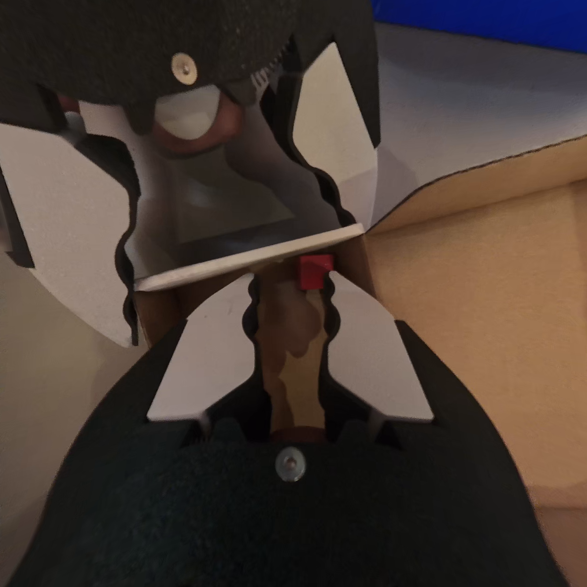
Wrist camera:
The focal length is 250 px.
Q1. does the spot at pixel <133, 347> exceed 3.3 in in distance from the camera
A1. Yes.

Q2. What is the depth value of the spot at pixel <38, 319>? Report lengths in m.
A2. It's about 0.142 m away.

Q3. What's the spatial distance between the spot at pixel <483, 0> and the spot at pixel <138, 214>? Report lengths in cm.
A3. Estimated: 24.2 cm.

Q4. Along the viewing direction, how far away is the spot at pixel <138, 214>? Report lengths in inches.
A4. The depth is 5.8 in.

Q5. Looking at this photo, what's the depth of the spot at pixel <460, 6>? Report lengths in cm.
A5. Its depth is about 15.0 cm.

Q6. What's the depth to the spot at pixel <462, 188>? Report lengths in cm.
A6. About 7.5 cm.

